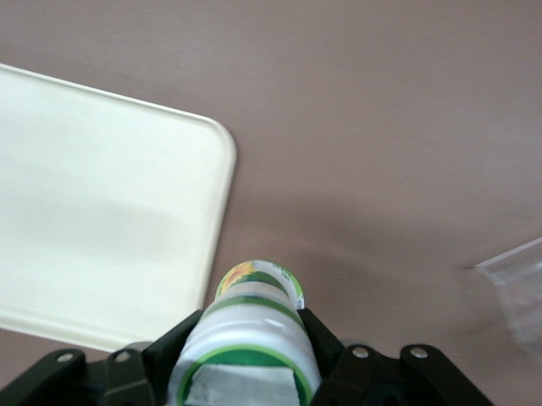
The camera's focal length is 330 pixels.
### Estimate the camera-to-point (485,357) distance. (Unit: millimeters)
364 mm

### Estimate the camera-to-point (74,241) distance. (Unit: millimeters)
338 mm

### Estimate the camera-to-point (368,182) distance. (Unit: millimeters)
326 mm

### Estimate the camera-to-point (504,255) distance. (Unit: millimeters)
341 mm

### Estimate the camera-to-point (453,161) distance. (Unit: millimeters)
322 mm

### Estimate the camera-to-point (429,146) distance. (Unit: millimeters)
319 mm

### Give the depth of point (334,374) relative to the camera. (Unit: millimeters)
89 mm

